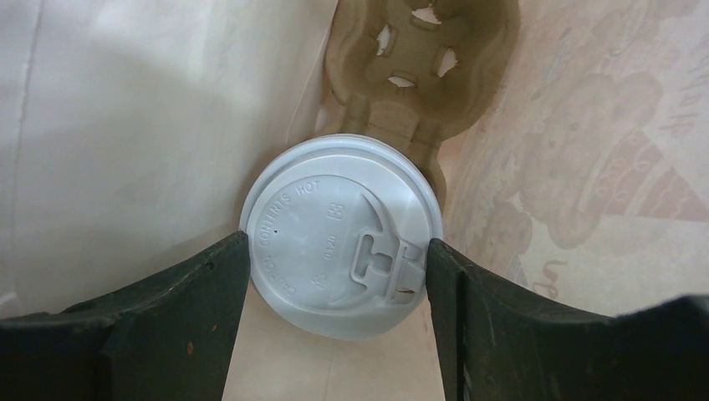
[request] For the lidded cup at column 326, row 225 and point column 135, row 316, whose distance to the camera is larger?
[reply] The lidded cup at column 326, row 225 is farther.
